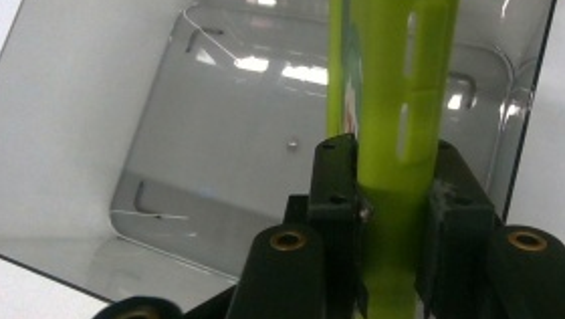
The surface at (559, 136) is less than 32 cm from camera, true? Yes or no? Yes
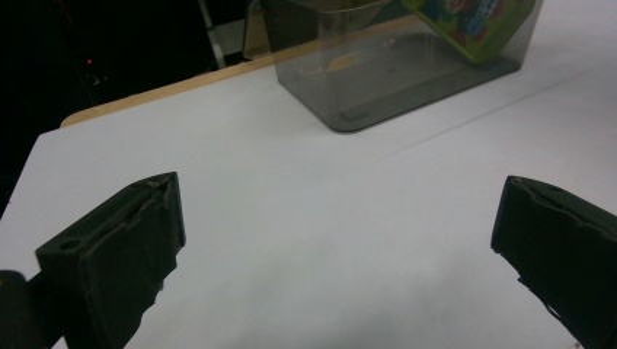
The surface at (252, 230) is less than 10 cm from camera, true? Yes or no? No
